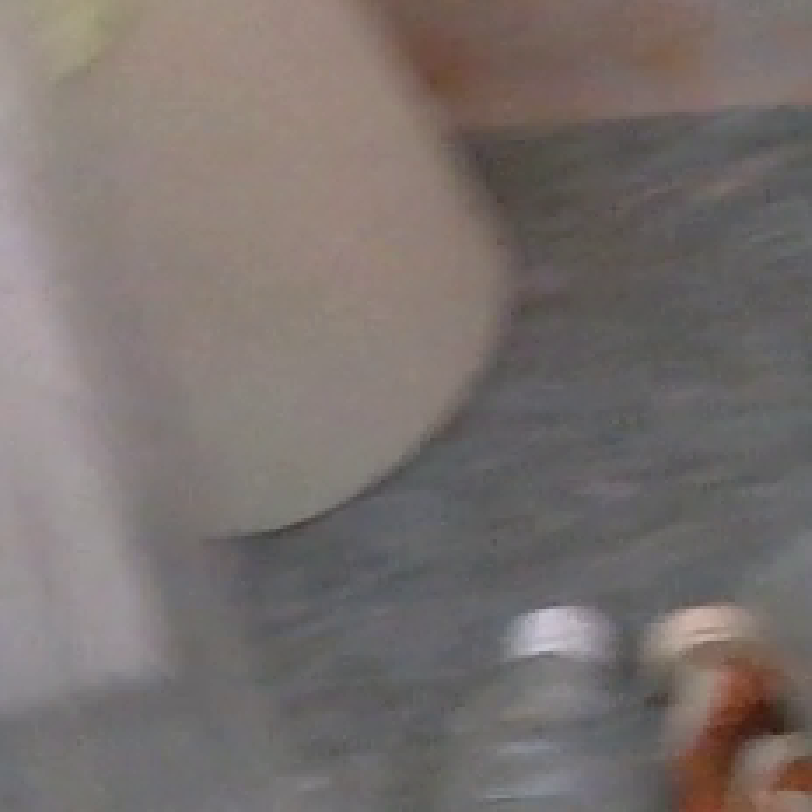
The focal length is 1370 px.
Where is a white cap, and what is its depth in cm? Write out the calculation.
Location: (561, 631)
Endpoints: (505, 635), (617, 635)
Size in the image = 617 - 505 = 112 px
Real size ≈ 3.9 cm
Depth = focal length · real size / size in the image = 1370 · 3.9 / 112 = 47.7 cm
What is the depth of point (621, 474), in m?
0.54
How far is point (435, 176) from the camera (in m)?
0.61
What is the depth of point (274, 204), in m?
0.54
